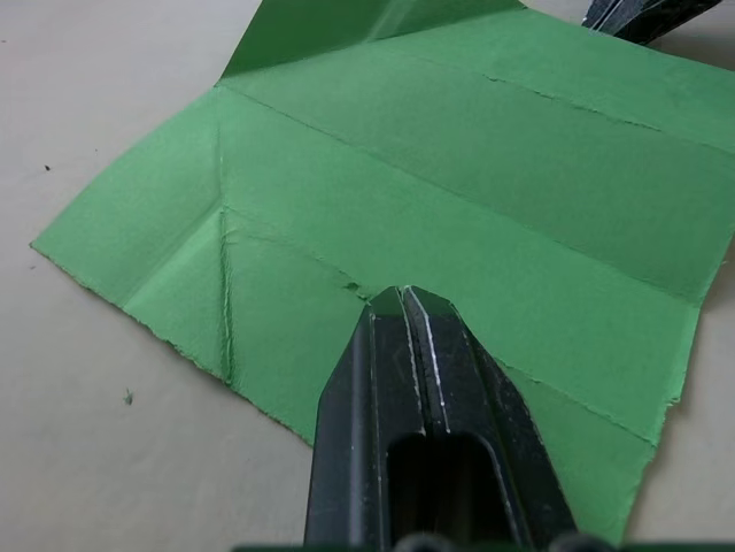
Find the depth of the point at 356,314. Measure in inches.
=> 4.0 in
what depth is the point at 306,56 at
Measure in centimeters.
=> 14.7 cm
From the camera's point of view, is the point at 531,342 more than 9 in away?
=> No
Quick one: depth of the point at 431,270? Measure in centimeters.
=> 10.7 cm
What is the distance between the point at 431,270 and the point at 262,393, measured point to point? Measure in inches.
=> 1.8 in
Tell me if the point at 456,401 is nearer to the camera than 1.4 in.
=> No
